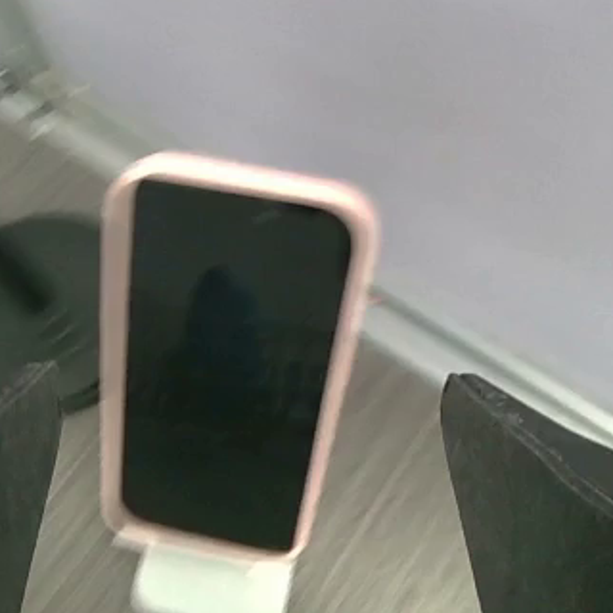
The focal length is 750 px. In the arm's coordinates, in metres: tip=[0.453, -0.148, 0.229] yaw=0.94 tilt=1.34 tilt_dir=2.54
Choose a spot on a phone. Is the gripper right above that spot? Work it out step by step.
Phone: pixel (236, 359)
Where the gripper would land: (289, 512)
Offset right in the image ≈ -0.013 m
Offset up in the image ≈ 0.038 m
Image right, in the arm's axes = (cos(yaw), sin(yaw)) = (cos(0.94), sin(0.94)) = (0.590, 0.808)
Image up, in the arm's axes = (-sin(yaw), cos(yaw)) = (-0.808, 0.590)
Move = offset right × image right + offset up × image up = -0.013 × (0.590, 0.808) + 0.038 × (-0.808, 0.590) = (-0.038, 0.012) m
Target = tip + move = (0.453, -0.148) + (-0.038, 0.012) = (0.415, -0.136) m
Distance to move = √((-0.038)² + 0.012²) = 0.040 m
Lined up (within 0.02 m)? 0.040 ≥ 0.02, so no
